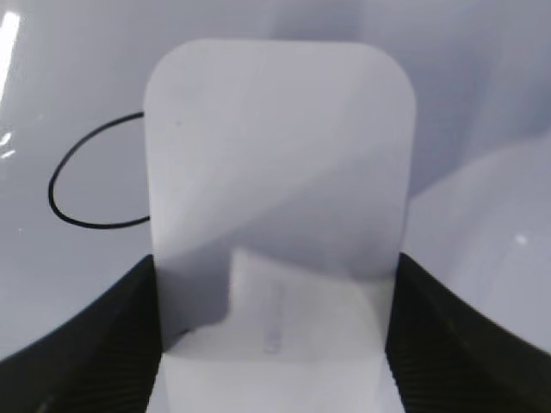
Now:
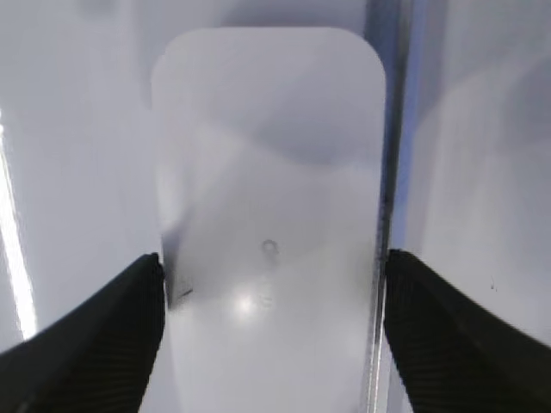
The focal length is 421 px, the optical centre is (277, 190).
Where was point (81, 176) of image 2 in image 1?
[513, 247]
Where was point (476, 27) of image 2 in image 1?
out of view
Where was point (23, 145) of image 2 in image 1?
[488, 204]
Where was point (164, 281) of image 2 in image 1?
on the gripper
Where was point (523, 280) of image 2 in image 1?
out of view
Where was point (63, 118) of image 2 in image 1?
[537, 197]
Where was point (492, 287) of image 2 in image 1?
out of view
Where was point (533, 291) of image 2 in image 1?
out of view
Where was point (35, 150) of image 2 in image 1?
[495, 212]
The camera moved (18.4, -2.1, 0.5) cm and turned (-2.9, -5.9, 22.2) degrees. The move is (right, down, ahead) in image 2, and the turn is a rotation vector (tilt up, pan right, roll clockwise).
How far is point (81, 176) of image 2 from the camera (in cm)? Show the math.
In image 1: (513, 247)
Lens distortion: small
Without the rotation = (513, 247) rotated by (2.9, 5.9, -22.2) degrees = (573, 121)
Shift in x = 573 - 81 = 492 px
Pixels from centre = 573 - 277 = 296 px
Depth = (focal length * move right - pixels from centre * move ahead) / shift = (421 * 18.4 - 296 * 0.5) / 492 = (7746.4 - 148) / 492 = 7598.4 / 492 = 15.4 cm
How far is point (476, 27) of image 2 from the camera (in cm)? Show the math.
In image 1: out of view, so can't triangulate
Estimated depth: about 14.1 cm
